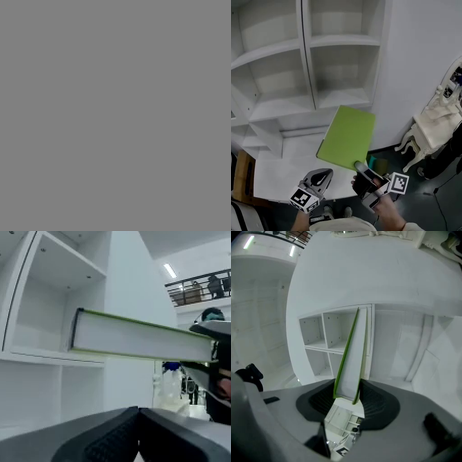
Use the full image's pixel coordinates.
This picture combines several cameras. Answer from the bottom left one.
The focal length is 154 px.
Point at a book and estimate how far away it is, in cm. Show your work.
Pixel: (127, 339)
Edges: (140, 356), (145, 322)
Span in the image = √((145 - 140)² + (356 - 322)²) = 34 px
Real span ≈ 2.8 cm
Distance from the camera = focal length × real span / span in the image = 154 × 2.8 / 34 = 12.7 cm
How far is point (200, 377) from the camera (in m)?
0.162
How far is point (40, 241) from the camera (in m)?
0.344
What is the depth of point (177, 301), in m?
4.944
